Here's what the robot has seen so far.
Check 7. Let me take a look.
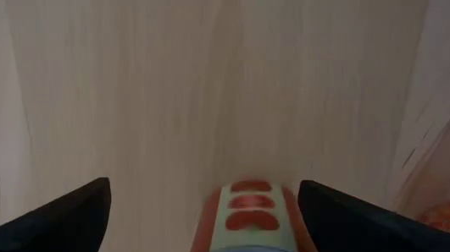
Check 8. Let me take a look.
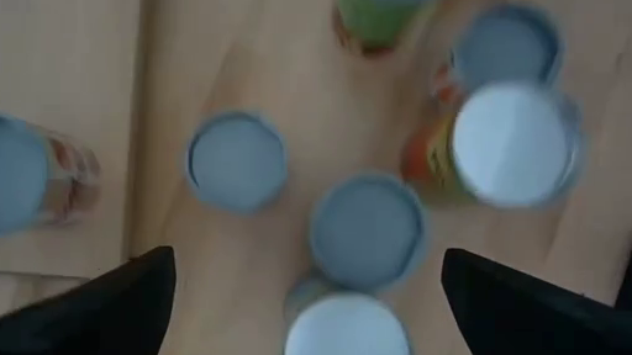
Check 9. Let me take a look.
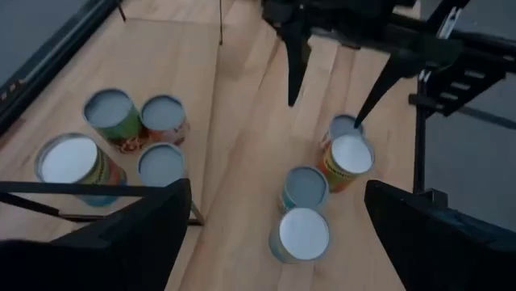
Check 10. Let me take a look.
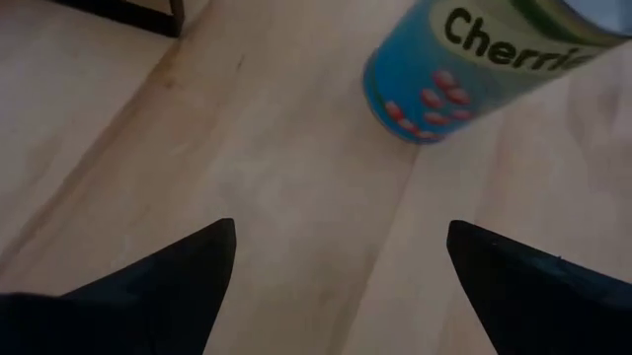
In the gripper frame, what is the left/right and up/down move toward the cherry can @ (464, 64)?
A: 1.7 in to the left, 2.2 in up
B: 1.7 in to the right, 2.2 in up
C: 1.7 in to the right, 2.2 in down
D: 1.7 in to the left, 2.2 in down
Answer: B
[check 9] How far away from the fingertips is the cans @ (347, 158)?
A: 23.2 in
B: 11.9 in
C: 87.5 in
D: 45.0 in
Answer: B
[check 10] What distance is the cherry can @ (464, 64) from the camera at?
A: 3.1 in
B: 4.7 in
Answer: B
